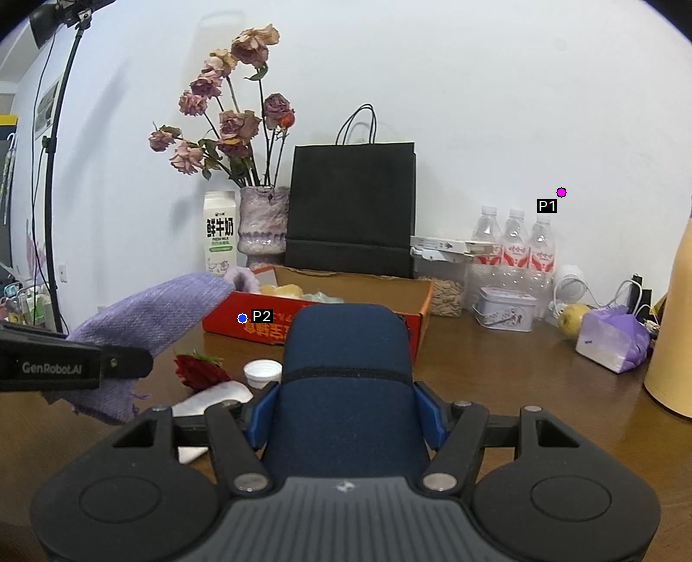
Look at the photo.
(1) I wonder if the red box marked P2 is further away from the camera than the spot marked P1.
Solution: No
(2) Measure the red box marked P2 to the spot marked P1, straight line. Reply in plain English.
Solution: Roughly 68.0 cm in a straight line.
